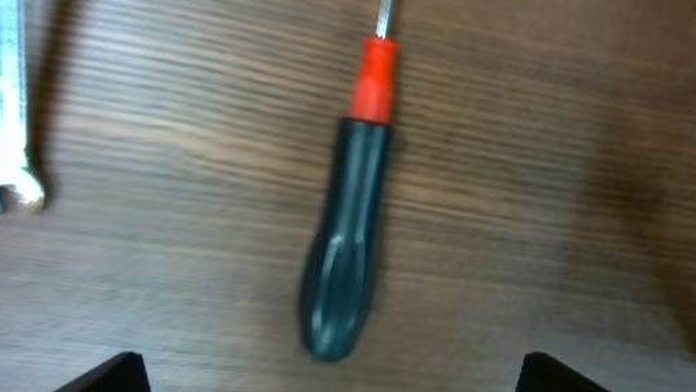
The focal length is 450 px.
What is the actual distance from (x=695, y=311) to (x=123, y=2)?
220mm

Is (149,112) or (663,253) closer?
(149,112)

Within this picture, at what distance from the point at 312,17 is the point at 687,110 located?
126 millimetres

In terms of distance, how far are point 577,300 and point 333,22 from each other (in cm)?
12.7

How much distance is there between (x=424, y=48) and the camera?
141mm

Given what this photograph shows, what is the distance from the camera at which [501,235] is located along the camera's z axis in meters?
0.153

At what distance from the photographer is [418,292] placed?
0.508 ft

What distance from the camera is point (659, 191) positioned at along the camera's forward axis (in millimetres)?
154

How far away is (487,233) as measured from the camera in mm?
153

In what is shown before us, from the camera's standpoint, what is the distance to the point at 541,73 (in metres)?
0.144

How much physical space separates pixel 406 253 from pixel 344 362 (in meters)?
0.046

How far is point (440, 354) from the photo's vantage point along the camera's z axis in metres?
0.160

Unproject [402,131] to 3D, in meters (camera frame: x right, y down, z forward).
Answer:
(0.017, -0.021, 0.145)

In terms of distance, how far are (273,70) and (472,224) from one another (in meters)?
0.082

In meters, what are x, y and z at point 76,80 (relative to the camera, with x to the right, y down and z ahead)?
(-0.083, -0.035, 0.135)

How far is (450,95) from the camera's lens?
144 millimetres

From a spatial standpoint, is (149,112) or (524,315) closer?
(149,112)

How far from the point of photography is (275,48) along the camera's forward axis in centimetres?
13.7

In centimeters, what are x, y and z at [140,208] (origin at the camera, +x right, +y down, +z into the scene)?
(-6.7, 0.4, 14.3)

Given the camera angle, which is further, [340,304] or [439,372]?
[439,372]

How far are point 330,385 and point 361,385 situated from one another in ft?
0.036
